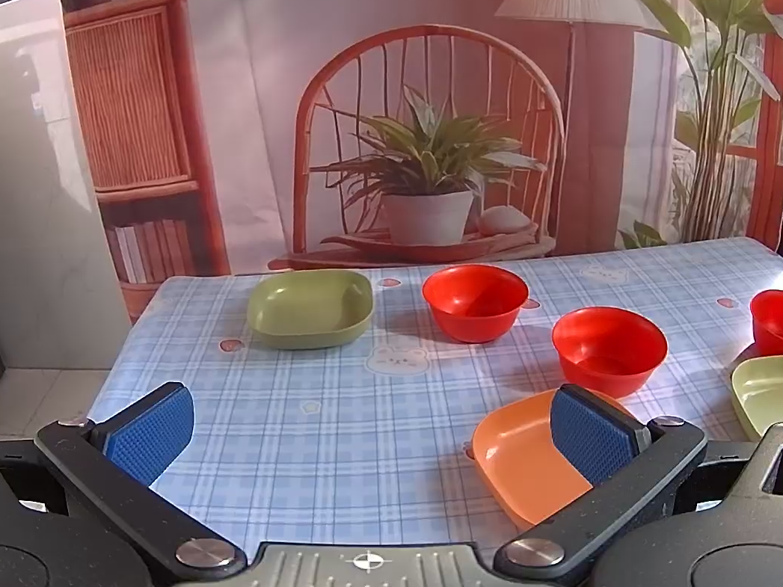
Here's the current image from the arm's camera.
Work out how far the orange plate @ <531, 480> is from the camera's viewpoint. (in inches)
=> 16.8 inches
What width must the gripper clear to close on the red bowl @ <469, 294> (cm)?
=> 11.2 centimeters
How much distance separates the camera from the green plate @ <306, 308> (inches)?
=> 27.8 inches
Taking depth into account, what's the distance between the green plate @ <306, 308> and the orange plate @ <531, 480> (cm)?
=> 37.1 centimeters
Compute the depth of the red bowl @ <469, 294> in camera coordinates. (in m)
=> 0.671 meters
